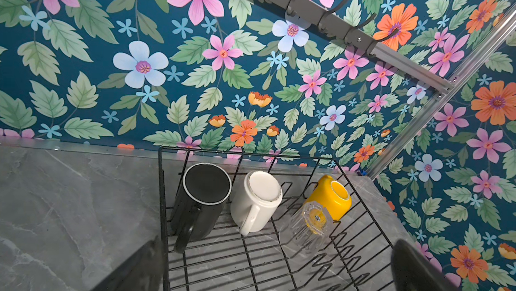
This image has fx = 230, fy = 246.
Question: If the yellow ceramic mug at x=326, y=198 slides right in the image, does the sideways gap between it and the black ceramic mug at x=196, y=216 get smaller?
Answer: No.

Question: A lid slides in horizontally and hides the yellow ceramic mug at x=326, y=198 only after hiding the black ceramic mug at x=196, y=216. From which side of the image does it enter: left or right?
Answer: Left.

